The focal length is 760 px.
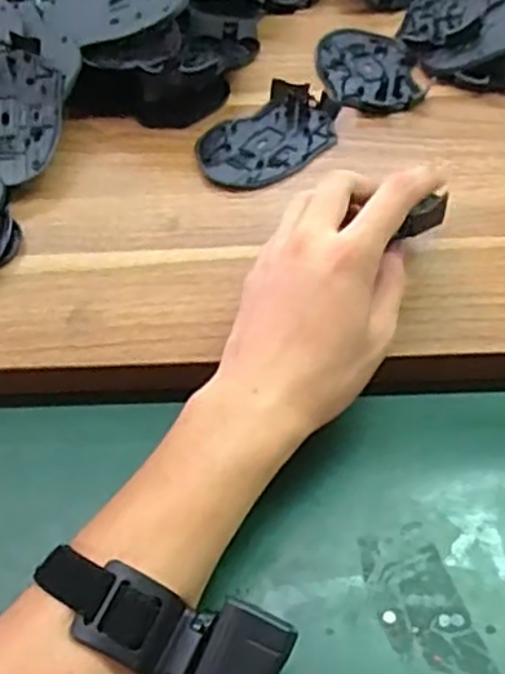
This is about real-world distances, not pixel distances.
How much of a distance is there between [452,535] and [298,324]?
0.445ft

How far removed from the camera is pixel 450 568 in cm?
37.8

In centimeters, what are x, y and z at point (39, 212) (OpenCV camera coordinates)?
(-14.5, -8.4, 51.4)

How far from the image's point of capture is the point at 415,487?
0.412 metres

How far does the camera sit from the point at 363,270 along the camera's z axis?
373mm

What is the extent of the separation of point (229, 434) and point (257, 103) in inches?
13.16

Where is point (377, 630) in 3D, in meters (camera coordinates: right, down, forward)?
(0.059, 0.140, 0.357)

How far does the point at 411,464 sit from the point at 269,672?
0.155 m

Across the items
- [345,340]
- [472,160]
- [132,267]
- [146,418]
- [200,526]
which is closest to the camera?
[200,526]

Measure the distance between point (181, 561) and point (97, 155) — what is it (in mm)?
342

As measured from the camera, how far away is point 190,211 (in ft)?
1.685

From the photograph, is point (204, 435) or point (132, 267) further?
point (132, 267)

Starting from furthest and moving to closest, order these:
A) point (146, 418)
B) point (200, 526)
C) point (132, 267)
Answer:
point (132, 267), point (146, 418), point (200, 526)

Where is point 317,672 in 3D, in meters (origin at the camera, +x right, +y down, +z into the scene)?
(0.029, 0.154, 0.341)

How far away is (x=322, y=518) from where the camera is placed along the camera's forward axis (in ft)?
1.312

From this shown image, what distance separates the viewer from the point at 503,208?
0.514 metres

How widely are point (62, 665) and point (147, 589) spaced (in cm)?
4.5

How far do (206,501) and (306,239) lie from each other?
0.451 feet

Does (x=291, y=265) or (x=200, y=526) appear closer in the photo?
(x=200, y=526)

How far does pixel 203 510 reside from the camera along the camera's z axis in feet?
1.079

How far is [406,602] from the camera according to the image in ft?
1.202

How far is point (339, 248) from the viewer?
0.373m

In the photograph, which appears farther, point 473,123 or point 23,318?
point 473,123
